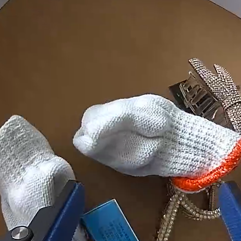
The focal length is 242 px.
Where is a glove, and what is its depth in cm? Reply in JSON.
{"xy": [155, 138], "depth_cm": 12.9}
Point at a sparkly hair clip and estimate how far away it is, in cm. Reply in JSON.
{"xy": [228, 95], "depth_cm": 16.7}
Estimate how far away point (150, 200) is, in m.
0.18
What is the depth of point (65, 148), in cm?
17.5
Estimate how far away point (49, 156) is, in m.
0.12
